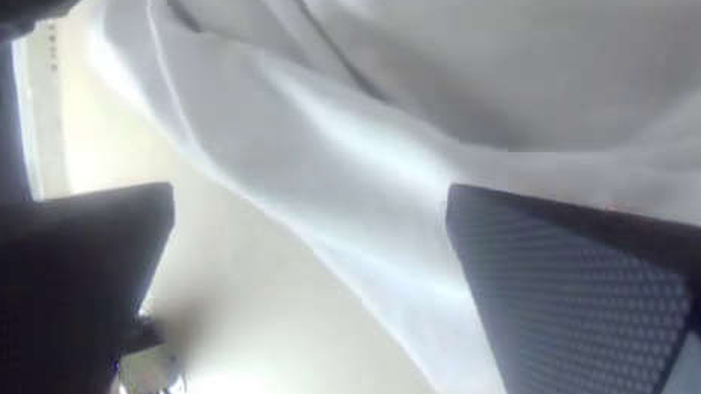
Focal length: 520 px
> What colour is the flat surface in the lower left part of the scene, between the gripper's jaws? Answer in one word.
Beige
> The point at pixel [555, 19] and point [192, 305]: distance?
36.7cm
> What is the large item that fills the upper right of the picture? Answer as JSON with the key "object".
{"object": "cloth"}
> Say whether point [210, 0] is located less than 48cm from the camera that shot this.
Yes
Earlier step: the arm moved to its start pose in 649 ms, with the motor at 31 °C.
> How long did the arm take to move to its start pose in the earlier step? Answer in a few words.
649 ms
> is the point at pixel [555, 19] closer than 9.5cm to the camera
No
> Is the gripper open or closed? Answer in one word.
Open
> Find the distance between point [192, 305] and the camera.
42.7cm
